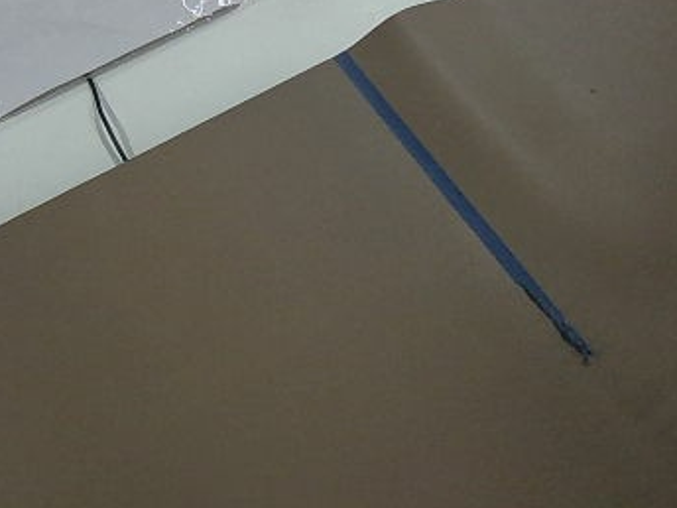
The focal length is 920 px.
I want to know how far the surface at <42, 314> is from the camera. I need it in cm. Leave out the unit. 52.5
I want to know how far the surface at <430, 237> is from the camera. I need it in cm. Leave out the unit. 54.3
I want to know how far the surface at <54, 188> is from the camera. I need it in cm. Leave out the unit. 68.0
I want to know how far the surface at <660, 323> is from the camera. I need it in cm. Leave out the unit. 51.9
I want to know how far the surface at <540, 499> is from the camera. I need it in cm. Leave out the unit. 47.6
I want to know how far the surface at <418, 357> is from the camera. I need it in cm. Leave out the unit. 51.0
